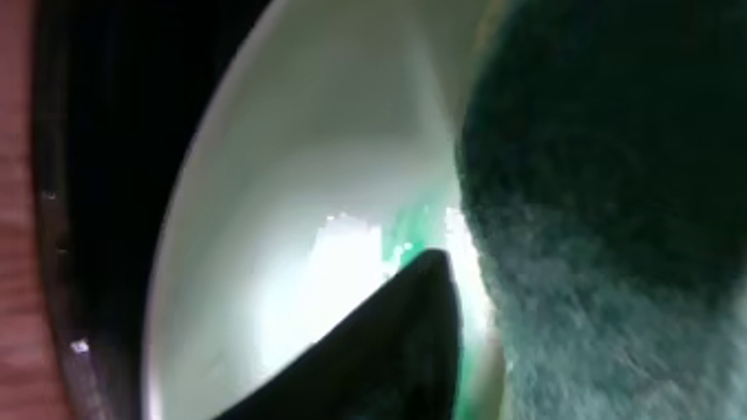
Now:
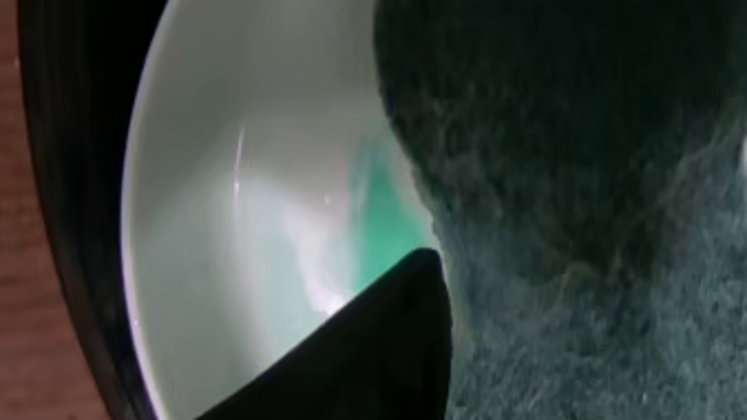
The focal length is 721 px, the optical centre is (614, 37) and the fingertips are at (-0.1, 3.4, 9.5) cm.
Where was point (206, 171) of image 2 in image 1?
[240, 244]
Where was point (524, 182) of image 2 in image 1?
[617, 298]
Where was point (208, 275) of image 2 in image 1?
[229, 366]
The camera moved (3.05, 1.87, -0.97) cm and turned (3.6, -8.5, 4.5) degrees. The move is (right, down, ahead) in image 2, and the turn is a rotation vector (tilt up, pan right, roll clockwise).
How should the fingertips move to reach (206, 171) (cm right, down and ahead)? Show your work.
Match in image 1: (240, 244)
Lens distortion: small
Corrected for the turn = (240, 244) rotated by (-3.6, 8.5, -4.5) degrees = (379, 303)
Shift in x = 379 − 206 = 173 px
Pixels from centre = 379 − 614 = -235 px
Depth = (focal length × move right − pixels from centre × move ahead) / shift = (721 × 3.05 − (-235) × (-0.97)) / 173 = (2199.05 − 227.95) / 173 = 1971.1 / 173 = 11.4 cm
Right of the camera = (x − centre x) × depth / focal length = (206 − 614) × 11.4 / 721 = -6.5 cm
Down from the camera = (y − centre y) × depth / focal length = (171 − 37) × 11.4 / 721 = 2.1 cm
Offset = (right, down, depth) − fingertips = (-6.5, 2.1, 11.4) − (-0.1, 3.4, 9.5) = (-6.4, -1.3, 1.9) cm
Between the fingers? no
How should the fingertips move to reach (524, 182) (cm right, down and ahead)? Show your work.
Match in image 1: (617, 298)
Lens distortion: small
Corrected for the turn = (617, 298) rotated by (-3.6, 8.5, -4.5) degrees = (749, 349)
Shift in x = 749 − 524 = 225 px
Pixels from centre = 749 − 614 = 135 px
Depth = (focal length × move right − pixels from centre × move ahead) / shift = (721 × 3.05 − 135 × (-0.97)) / 225 = (2199.05 − (-130.95)) / 225 = 2330 / 225 = 10.4 cm
Right of the camera = (x − centre x) × depth / focal length = (524 − 614) × 10.4 / 721 = -1.3 cm
Down from the camera = (y − centre y) × depth / focal length = (182 − 37) × 10.4 / 721 = 2.1 cm
Offset = (right, down, depth) − fingertips = (-1.3, 2.1, 10.4) − (-0.1, 3.4, 9.5) = (-1.2, -1.3, 0.9) cm
Between the fingers? maybe
